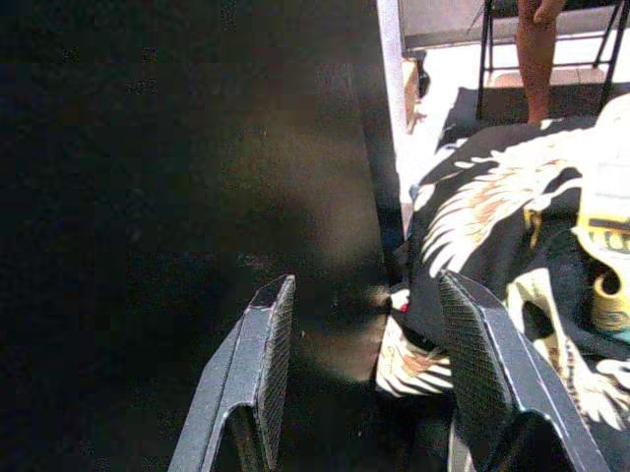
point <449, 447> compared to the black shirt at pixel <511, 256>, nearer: The black shirt at pixel <511, 256>
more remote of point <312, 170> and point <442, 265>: Point <442, 265>
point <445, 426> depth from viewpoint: 0.29 m
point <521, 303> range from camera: 0.22 m
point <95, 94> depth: 0.08 m
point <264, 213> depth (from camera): 0.14 m
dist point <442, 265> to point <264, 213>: 0.16 m
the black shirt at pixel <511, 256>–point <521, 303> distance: 0.03 m
